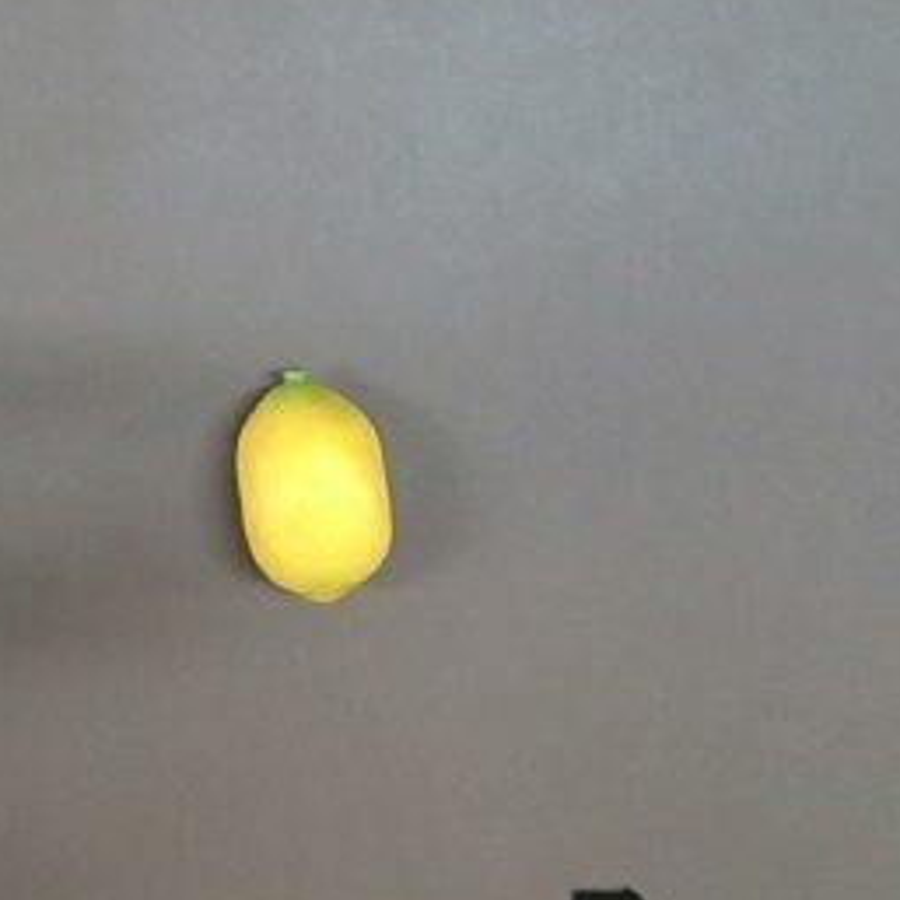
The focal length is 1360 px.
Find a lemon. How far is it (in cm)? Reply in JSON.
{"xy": [313, 474], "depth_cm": 51.7}
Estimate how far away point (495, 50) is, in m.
0.55
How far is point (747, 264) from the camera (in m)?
0.56
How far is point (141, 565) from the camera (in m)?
0.58
